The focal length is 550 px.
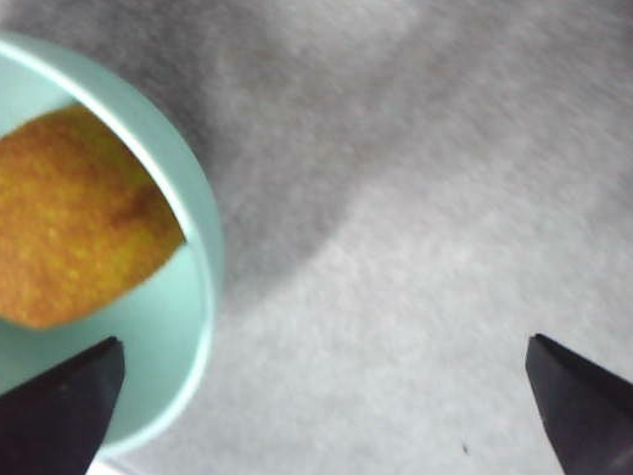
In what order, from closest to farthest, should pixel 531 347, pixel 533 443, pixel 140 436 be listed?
pixel 531 347
pixel 140 436
pixel 533 443

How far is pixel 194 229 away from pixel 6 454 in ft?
0.187

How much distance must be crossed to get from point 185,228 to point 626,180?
12.6 cm

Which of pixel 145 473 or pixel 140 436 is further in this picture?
pixel 145 473

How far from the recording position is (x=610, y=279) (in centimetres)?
17.4

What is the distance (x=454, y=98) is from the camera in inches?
6.19

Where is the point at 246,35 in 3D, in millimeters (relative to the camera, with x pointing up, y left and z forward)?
(59, 20, 159)

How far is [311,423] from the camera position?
0.717 ft

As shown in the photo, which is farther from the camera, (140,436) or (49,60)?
(140,436)

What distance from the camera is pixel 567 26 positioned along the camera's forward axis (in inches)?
5.71

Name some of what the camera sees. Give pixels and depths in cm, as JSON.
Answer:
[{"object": "golden oval fruit", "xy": [54, 217], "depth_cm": 14.3}, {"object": "bowl", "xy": [200, 235], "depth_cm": 12.9}]

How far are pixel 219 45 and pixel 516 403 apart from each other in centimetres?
15.9

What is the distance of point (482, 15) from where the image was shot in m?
0.147

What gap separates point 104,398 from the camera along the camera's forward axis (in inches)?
4.55

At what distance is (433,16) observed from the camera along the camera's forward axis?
149mm

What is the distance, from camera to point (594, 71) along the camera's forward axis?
0.149 meters

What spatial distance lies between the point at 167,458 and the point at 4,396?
0.521ft

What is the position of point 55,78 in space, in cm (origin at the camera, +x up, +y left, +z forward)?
(3.3, 5.5, 11.5)
